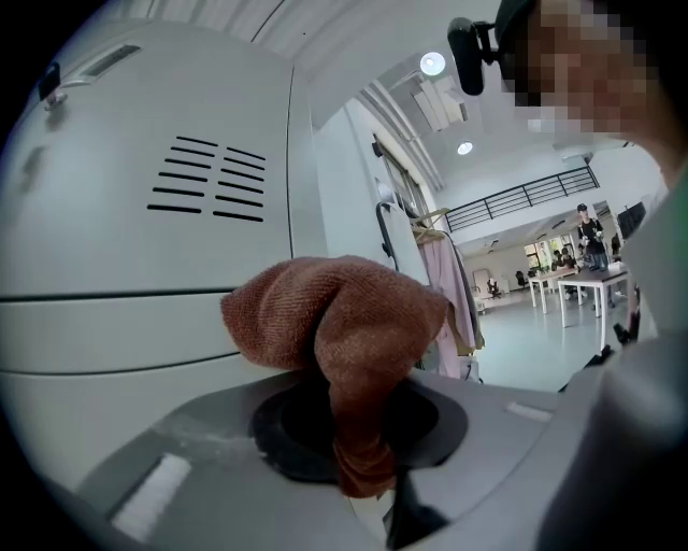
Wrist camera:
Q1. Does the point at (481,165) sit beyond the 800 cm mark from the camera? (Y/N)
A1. N.

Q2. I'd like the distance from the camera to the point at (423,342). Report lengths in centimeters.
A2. It's about 6.2 cm away.

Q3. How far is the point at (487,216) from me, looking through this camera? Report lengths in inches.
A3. It's about 149.6 in away.

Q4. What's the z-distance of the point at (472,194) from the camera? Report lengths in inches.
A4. Approximately 152.7 in.

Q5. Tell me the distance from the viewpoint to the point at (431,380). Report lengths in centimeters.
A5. It's roughly 6.9 cm from the lens.

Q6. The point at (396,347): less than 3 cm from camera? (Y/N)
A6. N.

